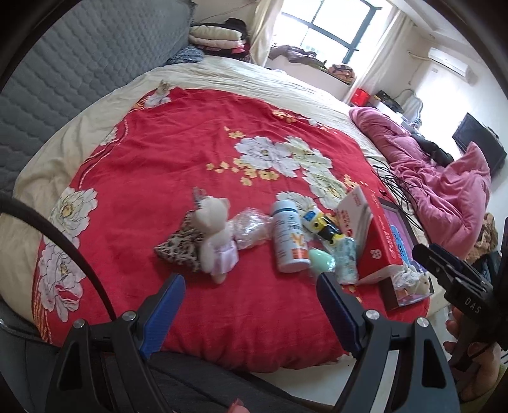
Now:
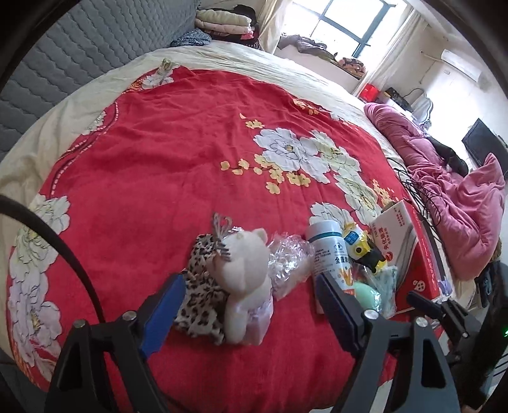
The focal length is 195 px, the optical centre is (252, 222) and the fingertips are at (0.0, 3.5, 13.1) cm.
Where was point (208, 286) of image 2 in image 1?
[192, 237]
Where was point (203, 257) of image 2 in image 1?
[190, 220]
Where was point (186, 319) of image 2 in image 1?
[175, 253]
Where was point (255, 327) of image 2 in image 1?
[220, 260]
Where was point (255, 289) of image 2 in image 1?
[219, 232]
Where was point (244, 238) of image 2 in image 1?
[211, 199]
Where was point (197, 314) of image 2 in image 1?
[183, 249]
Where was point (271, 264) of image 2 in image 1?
[234, 224]
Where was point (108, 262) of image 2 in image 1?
[124, 229]
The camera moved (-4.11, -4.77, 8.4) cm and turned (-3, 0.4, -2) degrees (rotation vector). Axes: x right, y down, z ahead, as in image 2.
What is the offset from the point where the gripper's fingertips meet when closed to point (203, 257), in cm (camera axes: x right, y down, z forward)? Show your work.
In image 1: (190, 220)
Lens distortion: small
Without the rotation = (190, 220) rotated by (3, -0.4, 2) degrees = (189, 208)
Shift in y = 208 - 257 = -49 px
Pixels from centre = 208 - 222 = -14 px
Depth = (focal length × move down - pixels from centre × move ahead) / shift = (195 × (-4.77) - (-14) × 8.4) / (-49) = (-930.15 - (-117.6)) / (-49) = -812.55 / (-49) = 16.6 cm
Right of the camera = (x - centre x) × depth / focal length = (203 - 252) × 16.6 / 195 = -4.2 cm
Down from the camera = (y - centre y) × depth / focal length = (257 - 222) × 16.6 / 195 = 3.0 cm
Offset = (right, down, depth) - fingertips = (-4.2, 3.0, 16.6) - (0.0, 3.5, 13.1) = (-4.2, -0.5, 3.5) cm
Between the fingers? no
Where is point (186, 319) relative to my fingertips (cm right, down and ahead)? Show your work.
In image 1: (175, 253)
Lens distortion: too large to triangulate
Estimated depth ≈ 12.2 cm
Right of the camera ≈ -4.7 cm
Down from the camera ≈ 7.0 cm
Offset = (right, down, depth) - fingertips = (-4.7, 7.0, 12.2) - (0.0, 3.5, 13.1) = (-4.7, 3.5, -0.9) cm
Between the fingers? no
